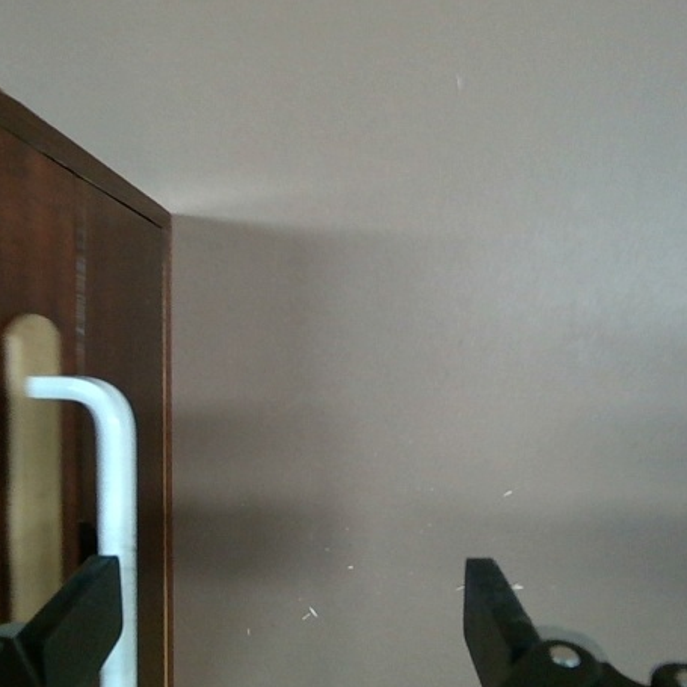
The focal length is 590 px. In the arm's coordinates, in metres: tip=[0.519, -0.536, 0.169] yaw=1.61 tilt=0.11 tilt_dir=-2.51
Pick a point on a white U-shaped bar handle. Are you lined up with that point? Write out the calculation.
White U-shaped bar handle: pixel (101, 397)
Where the gripper would land: (331, 475)
Offset right in the image ≈ -0.063 m
Offset up in the image ≈ 0.054 m
Image right, in the arm's axes = (cos(yaw), sin(yaw)) = (cos(1.61), sin(1.61)) = (-0.039, 0.999)
Image up, in the arm's axes = (-sin(yaw), cos(yaw)) = (-0.999, -0.039)
Move = offset right × image right + offset up × image up = -0.063 × (-0.039, 0.999) + 0.054 × (-0.999, -0.039) = (-0.051, -0.065) m
Goal = tip + move = (0.519, -0.536) + (-0.051, -0.065) = (0.468, -0.601) m
Distance to move = √((-0.051)² + (-0.065)²) = 0.083 m
Lined up (within 0.02 m)? 0.083 ≥ 0.02, so no
